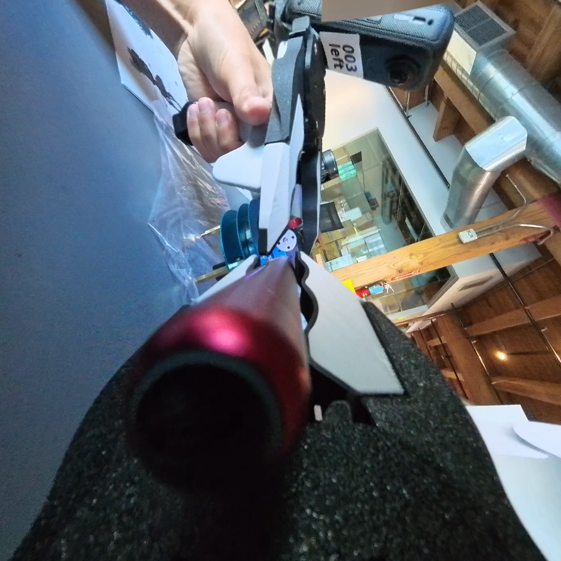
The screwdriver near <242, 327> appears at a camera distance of two inches.
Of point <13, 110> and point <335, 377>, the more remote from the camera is point <13, 110>.
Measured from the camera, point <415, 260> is one hundred inches away.
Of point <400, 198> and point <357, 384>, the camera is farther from point <400, 198>.
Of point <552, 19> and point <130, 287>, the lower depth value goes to point <130, 287>.
